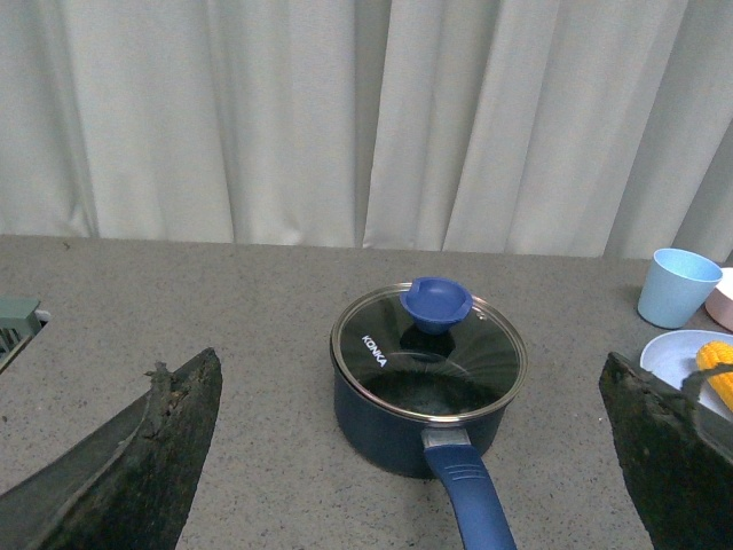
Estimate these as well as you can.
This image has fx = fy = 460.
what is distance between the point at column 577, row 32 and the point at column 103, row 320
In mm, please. 670
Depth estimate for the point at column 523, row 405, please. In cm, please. 46.3
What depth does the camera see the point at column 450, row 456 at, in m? 0.313
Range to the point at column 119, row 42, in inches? 21.3
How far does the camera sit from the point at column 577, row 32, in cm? 55.9
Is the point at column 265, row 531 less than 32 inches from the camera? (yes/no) yes
